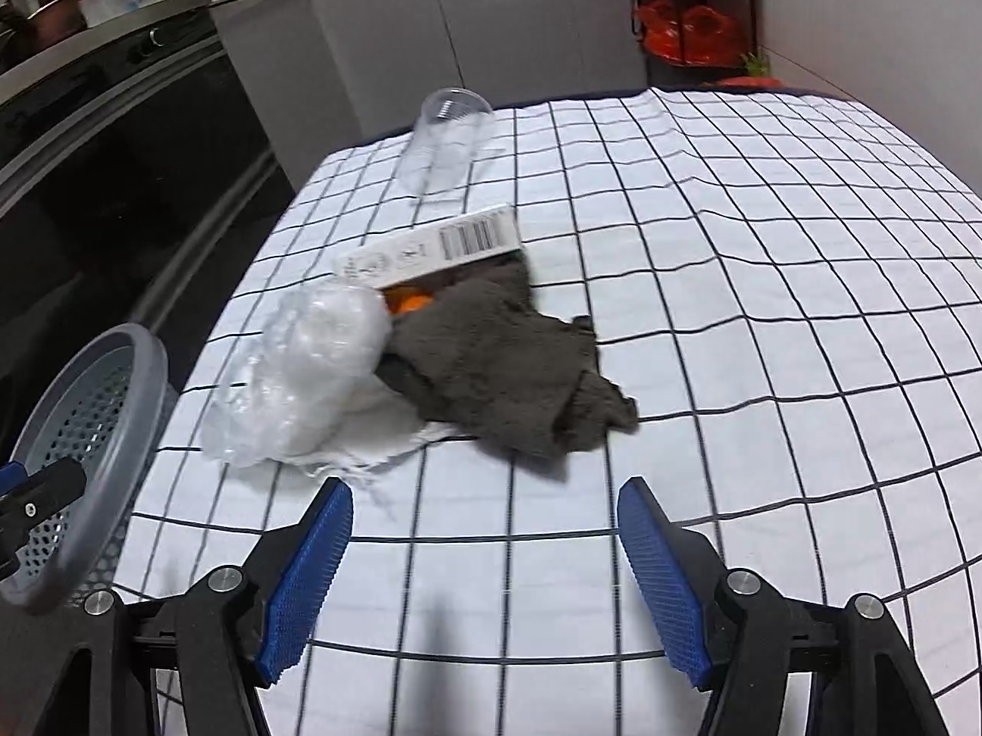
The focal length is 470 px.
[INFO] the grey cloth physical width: 87 millimeters.
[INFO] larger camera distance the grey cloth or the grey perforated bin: The grey perforated bin.
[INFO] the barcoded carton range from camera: 229 millimeters.
